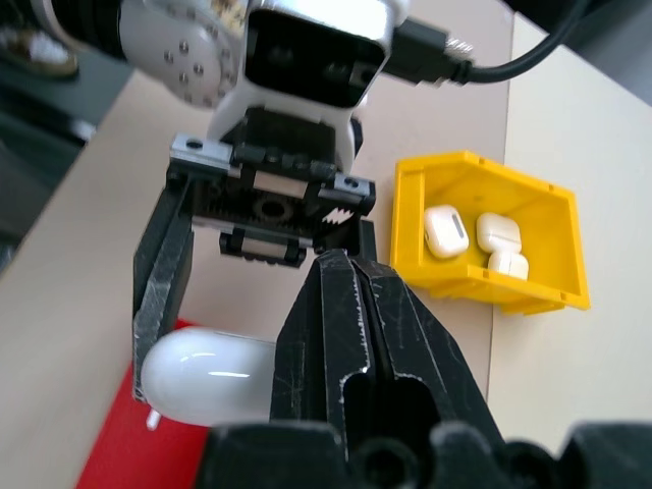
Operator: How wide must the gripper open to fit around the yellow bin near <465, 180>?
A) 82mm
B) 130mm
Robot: B
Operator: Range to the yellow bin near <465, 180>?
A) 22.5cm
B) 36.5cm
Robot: B
